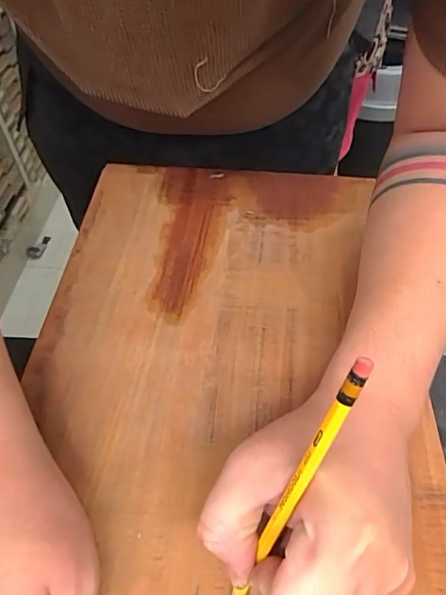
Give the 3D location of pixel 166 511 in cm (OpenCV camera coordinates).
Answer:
(-3.3, 12.7, 24.9)

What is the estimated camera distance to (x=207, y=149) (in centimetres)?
50.1

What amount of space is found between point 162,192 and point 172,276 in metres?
0.117

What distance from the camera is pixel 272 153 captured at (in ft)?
1.754

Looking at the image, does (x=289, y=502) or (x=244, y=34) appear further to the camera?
(x=244, y=34)

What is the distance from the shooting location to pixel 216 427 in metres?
0.284

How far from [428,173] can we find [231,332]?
179 mm

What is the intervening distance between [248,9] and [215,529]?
0.882ft

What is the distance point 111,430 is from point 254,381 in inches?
4.01

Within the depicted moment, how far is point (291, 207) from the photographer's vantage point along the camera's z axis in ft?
1.474

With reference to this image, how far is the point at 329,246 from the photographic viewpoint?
1.333ft

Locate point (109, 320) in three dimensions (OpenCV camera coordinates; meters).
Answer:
(-0.085, 0.020, 0.352)

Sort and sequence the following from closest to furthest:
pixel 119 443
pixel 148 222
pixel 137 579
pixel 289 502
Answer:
pixel 289 502 → pixel 137 579 → pixel 119 443 → pixel 148 222

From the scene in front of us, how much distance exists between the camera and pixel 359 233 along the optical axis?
419 mm

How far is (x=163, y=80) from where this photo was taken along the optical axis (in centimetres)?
30.5

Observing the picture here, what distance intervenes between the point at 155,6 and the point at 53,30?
2.66 inches

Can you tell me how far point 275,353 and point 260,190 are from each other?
20.5 centimetres

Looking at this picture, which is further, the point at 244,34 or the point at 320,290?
the point at 320,290

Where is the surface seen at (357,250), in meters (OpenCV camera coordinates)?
(0.126, -0.041, 0.403)

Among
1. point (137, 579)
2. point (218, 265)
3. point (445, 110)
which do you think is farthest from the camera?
point (218, 265)

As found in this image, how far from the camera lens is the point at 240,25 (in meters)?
0.272

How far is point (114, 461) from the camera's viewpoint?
272 mm
